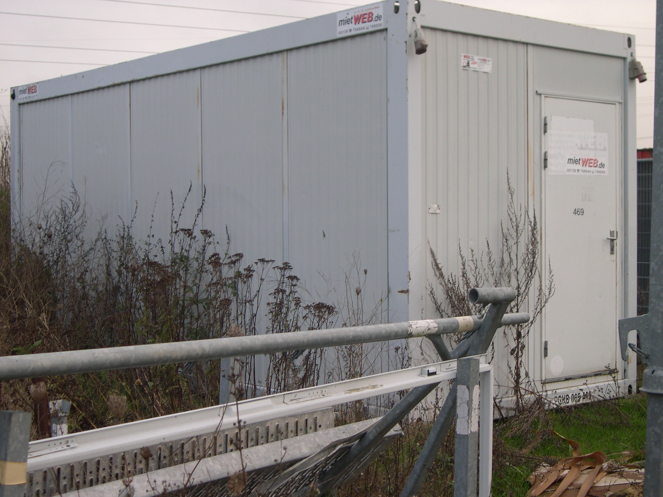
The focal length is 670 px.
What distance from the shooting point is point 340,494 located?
3.12 m

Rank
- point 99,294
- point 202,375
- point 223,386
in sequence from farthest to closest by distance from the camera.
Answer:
point 99,294 → point 202,375 → point 223,386

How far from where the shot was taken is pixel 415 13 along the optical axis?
4.92 meters

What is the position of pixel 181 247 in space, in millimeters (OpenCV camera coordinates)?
(-1368, -7, 6168)

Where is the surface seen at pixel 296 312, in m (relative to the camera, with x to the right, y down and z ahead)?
(-0.29, 0.53, 5.58)

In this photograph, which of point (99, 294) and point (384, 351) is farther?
point (99, 294)

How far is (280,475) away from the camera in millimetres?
2418

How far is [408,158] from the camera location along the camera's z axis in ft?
16.0

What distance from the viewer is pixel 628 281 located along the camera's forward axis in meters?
6.10

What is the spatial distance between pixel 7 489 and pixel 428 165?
4.01 metres

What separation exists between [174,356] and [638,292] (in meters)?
7.34

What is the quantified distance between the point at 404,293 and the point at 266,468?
8.72 feet

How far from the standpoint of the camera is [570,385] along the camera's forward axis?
571 cm

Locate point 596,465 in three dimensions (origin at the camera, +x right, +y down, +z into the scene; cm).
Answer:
(145, 119, 370)

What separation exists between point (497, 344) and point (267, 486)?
10.9 ft

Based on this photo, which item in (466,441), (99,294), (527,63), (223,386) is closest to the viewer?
(466,441)

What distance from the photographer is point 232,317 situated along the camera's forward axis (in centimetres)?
591

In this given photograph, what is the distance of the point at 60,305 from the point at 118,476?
3.29m

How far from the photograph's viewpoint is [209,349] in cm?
176

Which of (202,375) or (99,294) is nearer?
(202,375)

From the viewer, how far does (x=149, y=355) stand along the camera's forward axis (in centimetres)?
166

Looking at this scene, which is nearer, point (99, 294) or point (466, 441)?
point (466, 441)

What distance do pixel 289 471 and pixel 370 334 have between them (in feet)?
2.20
